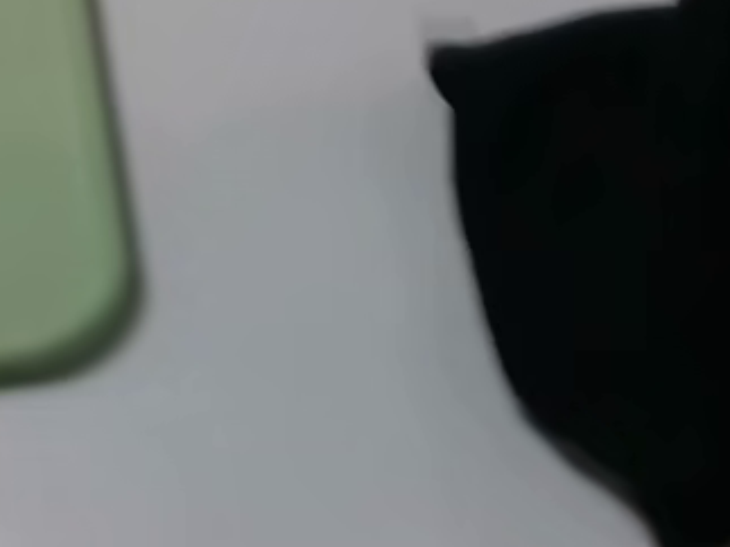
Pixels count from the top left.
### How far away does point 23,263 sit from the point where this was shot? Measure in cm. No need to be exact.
40 cm

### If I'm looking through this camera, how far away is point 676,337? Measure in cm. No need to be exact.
41 cm

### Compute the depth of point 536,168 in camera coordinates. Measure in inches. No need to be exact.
17 in

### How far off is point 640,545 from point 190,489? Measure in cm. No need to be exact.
13 cm

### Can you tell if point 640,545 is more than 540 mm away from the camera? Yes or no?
No

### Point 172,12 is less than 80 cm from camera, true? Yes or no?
Yes

